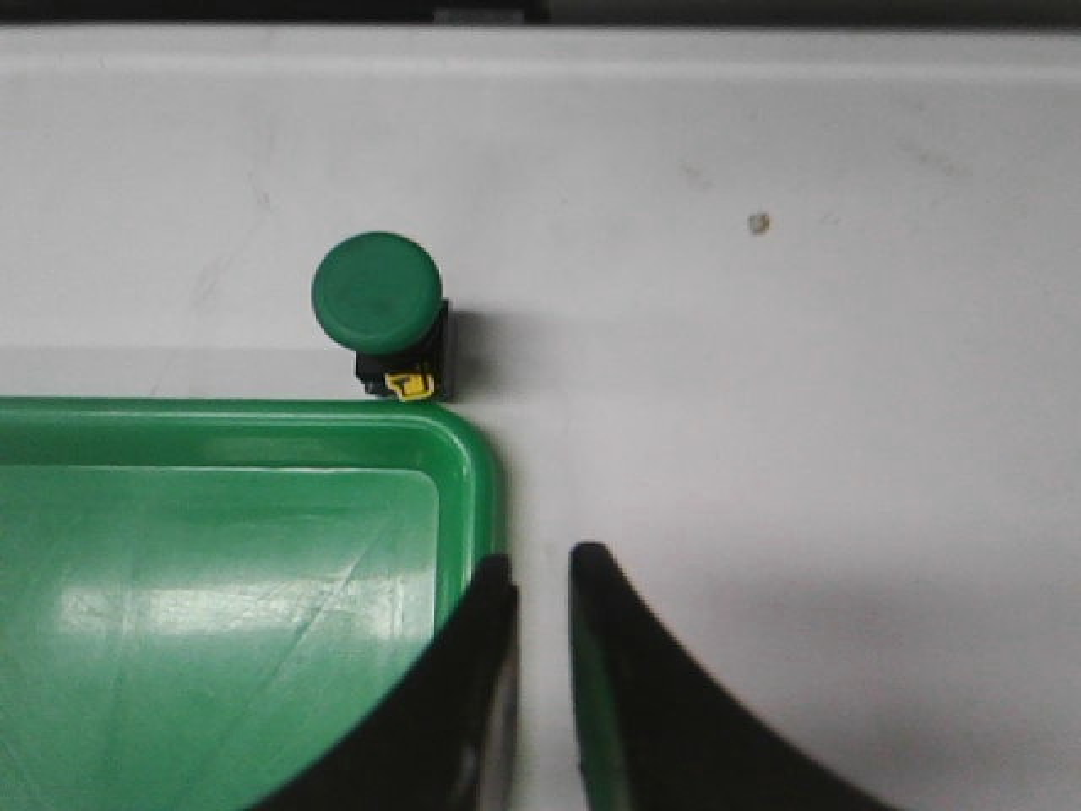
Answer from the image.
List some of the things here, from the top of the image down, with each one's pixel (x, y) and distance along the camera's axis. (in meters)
green round cap bottle: [377, 293], 0.246 m
green tray: [198, 600], 0.298 m

